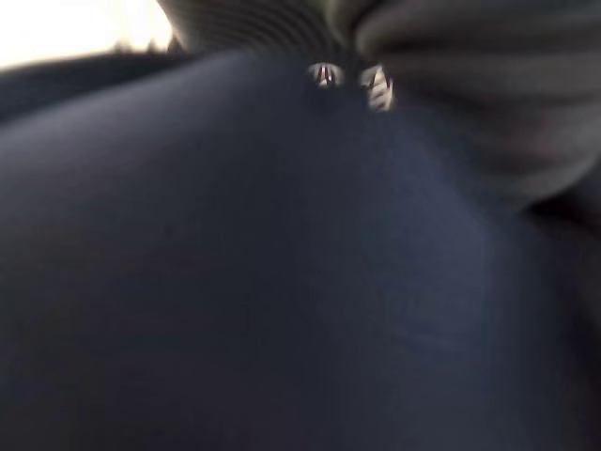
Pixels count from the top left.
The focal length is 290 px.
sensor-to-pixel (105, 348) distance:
6 centimeters
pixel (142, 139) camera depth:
8 centimeters
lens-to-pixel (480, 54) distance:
8 centimeters
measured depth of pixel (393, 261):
8 centimeters
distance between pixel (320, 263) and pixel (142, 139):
6 centimeters
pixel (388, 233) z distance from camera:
8 centimeters
